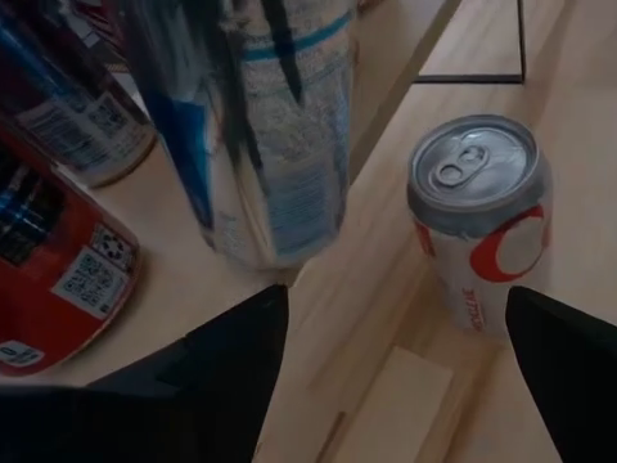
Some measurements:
> What lateral correction lines the TCP up with the red aluminium drink can at pixel (44,263) in centimetres? Answer in a sentence.
The lateral offset of the red aluminium drink can at pixel (44,263) from the gripper fingertips is 10.9 centimeters to the left.
> in gripper frame, up/down to the red aluminium drink can at pixel (44,263) in centimetres? Answer in a sentence.
The up/down move of the end effector in its own frame that lines it up with the red aluminium drink can at pixel (44,263) is 0.4 centimeters up.
> how much further forward from the jaw tips to the red aluminium drink can at pixel (44,263)
[centimetres] Answer in a sentence.
Along the tool axis, the red aluminium drink can at pixel (44,263) sits beyond the tool tip by 2.0 centimeters.
